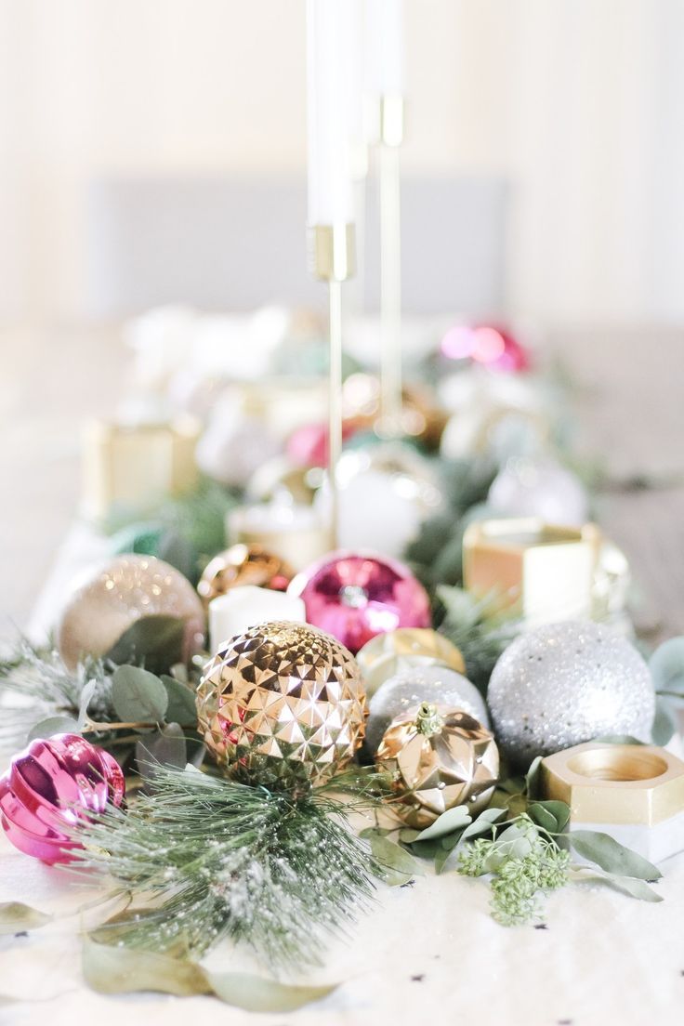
- Identify the one closer to the camera: the pink glossy ornament located at (361, 596) or the gold faceted ornament ball located at (283, 707).
= gold faceted ornament ball
- Identify the one closer to the camera: the surface at (440, 871) or the tall gold candlestick located at (335, 273).
= surface at (440, 871)
- Identify the one closer to the camera: the surface at (483, 573) or the surface at (330, 781).
= surface at (330, 781)
- Depth of the silver glitter ornament located at (567, 690) from the viewer in inches? Round it. Leave out the unit.
= 37
- If I'm looking through this camera, how far away is the surface at (502, 716) in inches? Round it. Leave out the unit.
= 37
- What is the distance between the tall gold candlestick located at (335, 273) and the silver glitter ornament located at (567, 690), measured point to point in inches? Round it. Leave out the unit.
= 11
